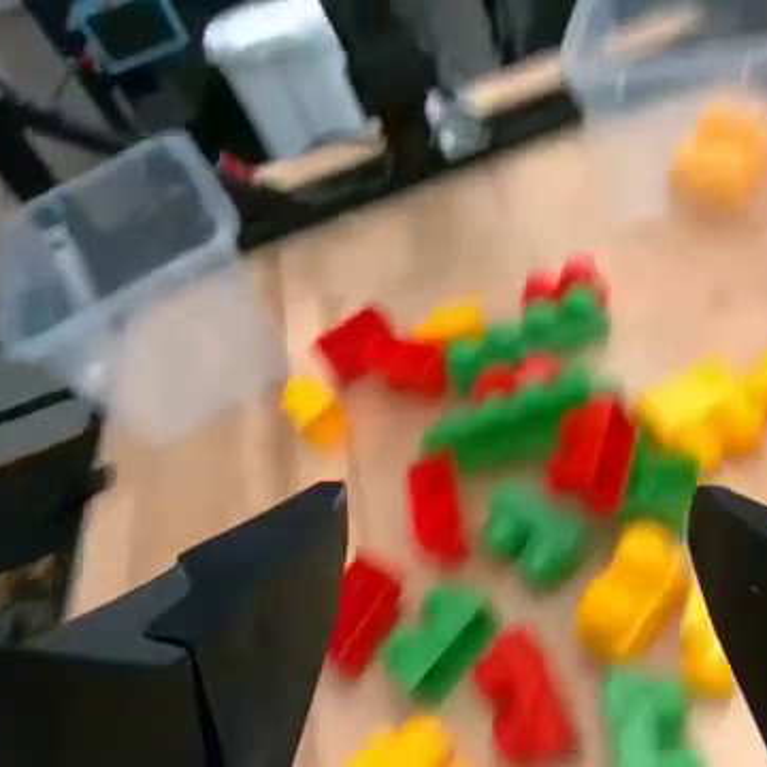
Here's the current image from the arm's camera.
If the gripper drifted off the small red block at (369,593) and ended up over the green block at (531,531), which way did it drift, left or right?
Right.
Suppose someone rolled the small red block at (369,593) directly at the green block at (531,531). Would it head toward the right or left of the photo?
Right.
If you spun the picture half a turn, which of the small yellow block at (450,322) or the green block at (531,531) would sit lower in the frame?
The small yellow block.
